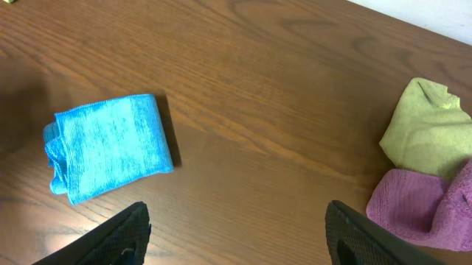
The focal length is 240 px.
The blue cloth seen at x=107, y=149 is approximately 6.0 inches in width.
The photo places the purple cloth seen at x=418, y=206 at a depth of 13.8 inches.
